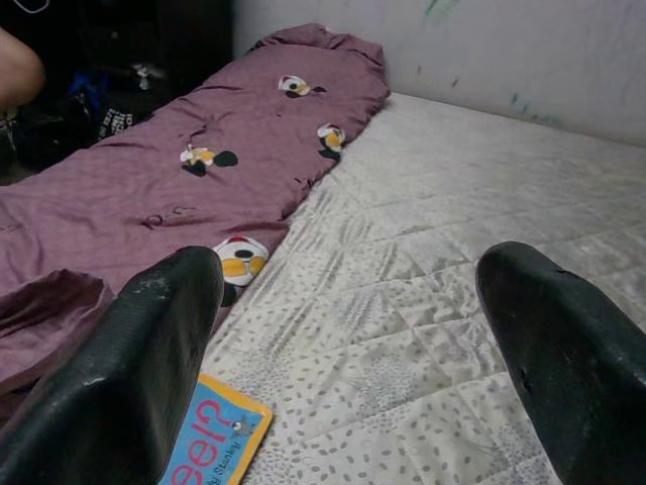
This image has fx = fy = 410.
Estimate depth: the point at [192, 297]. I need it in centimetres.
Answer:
Around 8.1 cm.
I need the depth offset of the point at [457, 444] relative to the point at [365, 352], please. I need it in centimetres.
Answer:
Around -8.5 cm.
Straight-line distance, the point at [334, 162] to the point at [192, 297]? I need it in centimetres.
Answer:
Around 84.6 cm.
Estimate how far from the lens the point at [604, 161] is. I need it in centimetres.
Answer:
Around 107.3 cm.
